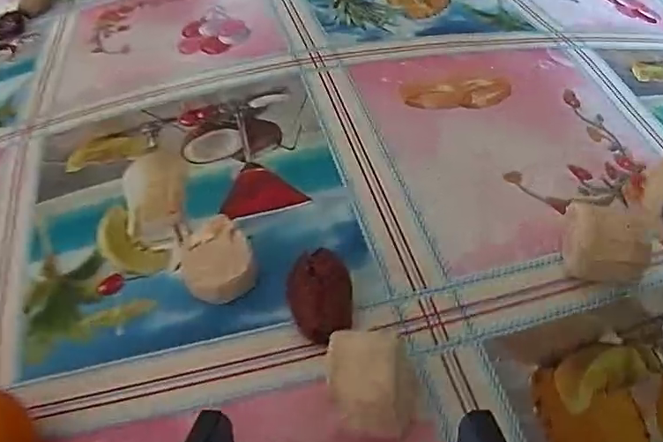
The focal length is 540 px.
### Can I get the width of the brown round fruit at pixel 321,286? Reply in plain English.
roughly 1.8 cm

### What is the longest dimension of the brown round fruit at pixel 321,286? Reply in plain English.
It measures roughly 2.7 cm.

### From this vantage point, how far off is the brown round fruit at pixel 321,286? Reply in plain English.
15.1 cm from the camera.

